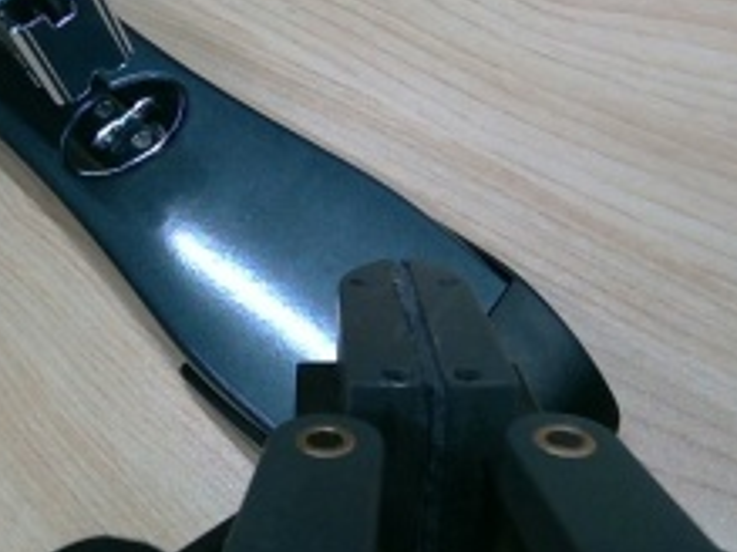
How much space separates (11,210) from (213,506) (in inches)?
3.48

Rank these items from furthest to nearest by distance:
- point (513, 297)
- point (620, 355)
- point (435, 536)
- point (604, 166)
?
point (604, 166) → point (620, 355) → point (513, 297) → point (435, 536)

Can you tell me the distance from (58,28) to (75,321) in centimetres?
5.6

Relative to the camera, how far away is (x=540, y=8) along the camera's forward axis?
173 millimetres

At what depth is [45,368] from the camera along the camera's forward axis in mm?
140

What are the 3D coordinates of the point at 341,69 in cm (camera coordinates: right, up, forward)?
(-0.7, 4.9, 17.2)

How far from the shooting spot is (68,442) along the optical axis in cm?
13.1

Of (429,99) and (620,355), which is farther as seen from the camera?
(429,99)

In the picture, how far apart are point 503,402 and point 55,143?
11.5cm

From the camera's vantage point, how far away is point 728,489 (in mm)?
114

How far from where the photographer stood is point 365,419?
0.076 metres

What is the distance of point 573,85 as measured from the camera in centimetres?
16.0

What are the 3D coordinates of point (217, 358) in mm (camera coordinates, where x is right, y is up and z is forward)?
(-23, -12, 110)

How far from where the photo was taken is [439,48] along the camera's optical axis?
0.560 feet

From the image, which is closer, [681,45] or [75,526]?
[75,526]

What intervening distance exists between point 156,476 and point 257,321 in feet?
0.122

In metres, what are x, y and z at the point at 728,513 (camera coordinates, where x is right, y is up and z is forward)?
(0.054, -0.036, 0.112)

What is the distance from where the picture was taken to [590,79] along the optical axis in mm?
160

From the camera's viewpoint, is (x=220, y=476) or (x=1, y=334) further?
(x=1, y=334)

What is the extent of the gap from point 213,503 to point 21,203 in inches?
3.46

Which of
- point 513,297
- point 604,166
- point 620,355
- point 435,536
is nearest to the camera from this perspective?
point 435,536

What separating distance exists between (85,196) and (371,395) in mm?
94

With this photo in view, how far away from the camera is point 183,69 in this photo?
15.6cm
